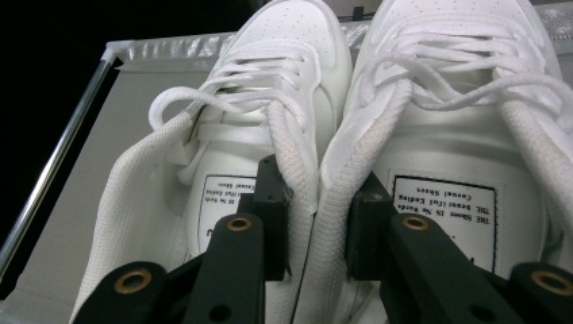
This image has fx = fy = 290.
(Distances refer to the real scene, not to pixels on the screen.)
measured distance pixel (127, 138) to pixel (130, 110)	3.5 cm.
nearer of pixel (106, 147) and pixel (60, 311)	Pixel (60, 311).
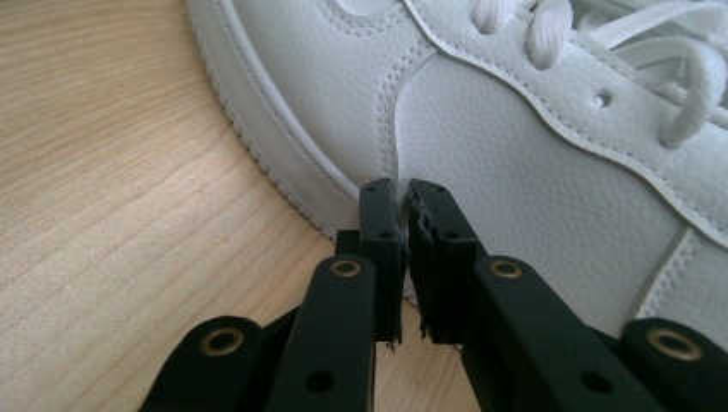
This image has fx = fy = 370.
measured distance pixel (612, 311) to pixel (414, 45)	7.7 cm.
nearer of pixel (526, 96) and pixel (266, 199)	Pixel (526, 96).
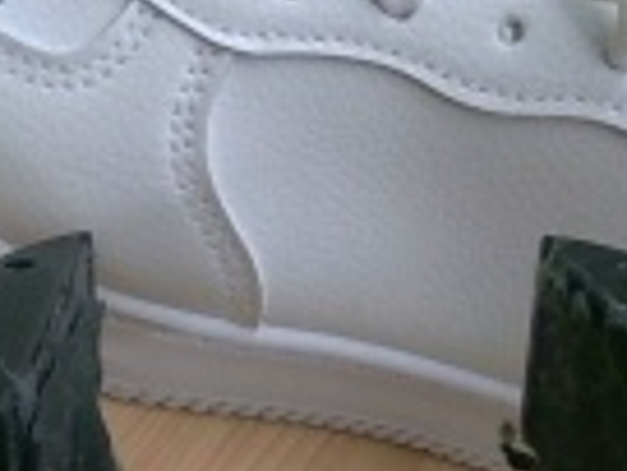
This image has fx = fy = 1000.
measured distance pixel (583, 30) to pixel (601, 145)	1.7 cm.
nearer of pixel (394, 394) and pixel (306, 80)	Pixel (306, 80).
